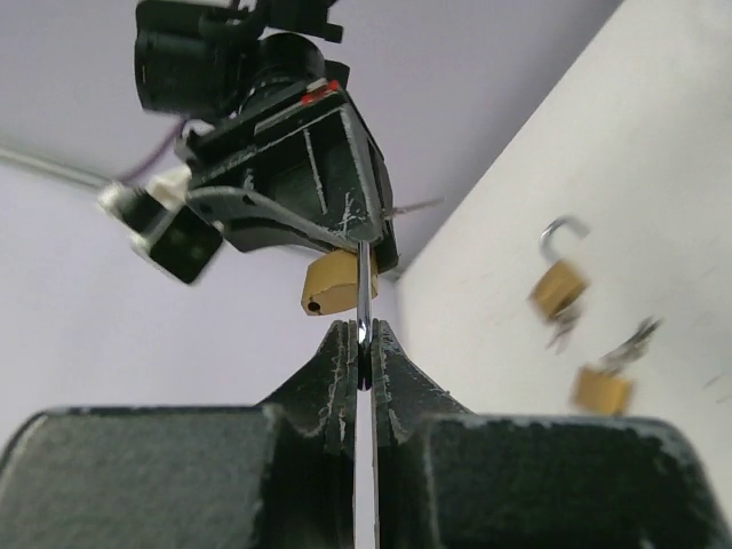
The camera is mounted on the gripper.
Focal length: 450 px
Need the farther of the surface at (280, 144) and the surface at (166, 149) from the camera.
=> surface at (166, 149)
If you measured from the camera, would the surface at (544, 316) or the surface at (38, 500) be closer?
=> surface at (38, 500)
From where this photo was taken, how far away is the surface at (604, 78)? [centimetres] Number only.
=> 59.0
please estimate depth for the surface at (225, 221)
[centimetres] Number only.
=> 25.4
